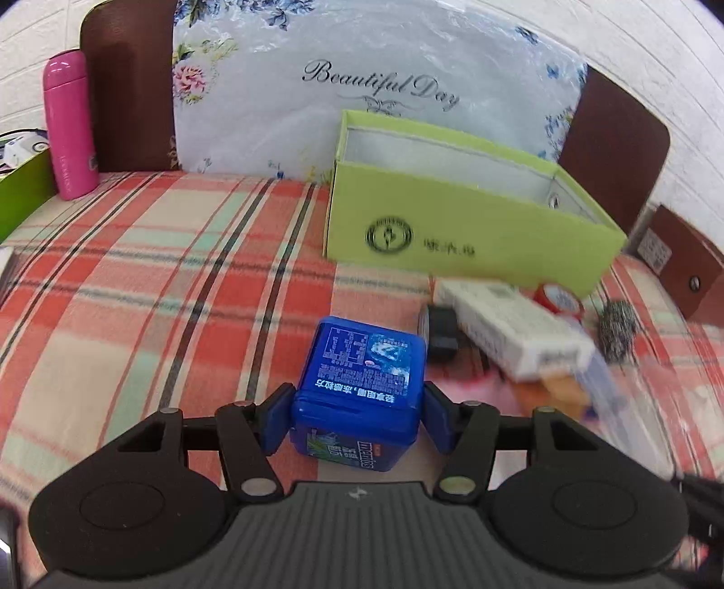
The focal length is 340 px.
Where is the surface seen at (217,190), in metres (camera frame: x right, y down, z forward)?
(-0.152, -0.127, 0.329)

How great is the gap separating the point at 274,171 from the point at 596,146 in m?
0.428

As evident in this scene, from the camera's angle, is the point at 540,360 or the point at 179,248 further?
the point at 179,248

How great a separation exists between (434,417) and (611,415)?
15.6cm

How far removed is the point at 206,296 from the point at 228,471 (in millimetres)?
185

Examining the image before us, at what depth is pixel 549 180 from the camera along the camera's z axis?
359 mm

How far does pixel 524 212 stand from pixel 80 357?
13.25 inches

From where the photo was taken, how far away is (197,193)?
31.9 cm

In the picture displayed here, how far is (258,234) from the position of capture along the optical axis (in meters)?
0.280

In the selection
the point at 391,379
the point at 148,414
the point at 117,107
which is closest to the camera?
the point at 391,379

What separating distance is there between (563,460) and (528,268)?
9.67 inches

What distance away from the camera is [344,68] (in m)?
0.291

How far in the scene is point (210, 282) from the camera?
0.767 ft

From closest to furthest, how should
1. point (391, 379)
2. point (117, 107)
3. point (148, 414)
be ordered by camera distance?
point (391, 379) → point (148, 414) → point (117, 107)

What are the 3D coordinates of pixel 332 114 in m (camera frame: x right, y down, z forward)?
(-0.027, -0.213, 0.330)

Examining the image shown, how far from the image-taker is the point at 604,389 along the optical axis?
18.0 cm

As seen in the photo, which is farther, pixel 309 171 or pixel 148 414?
pixel 309 171

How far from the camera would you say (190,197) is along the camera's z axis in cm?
31.1

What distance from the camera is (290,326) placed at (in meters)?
0.220

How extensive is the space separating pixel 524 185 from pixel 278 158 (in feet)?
1.001

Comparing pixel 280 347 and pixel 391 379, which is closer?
pixel 391 379

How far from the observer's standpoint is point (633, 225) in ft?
1.334

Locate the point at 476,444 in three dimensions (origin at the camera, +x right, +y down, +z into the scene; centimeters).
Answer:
(3.0, 3.5, 7.7)
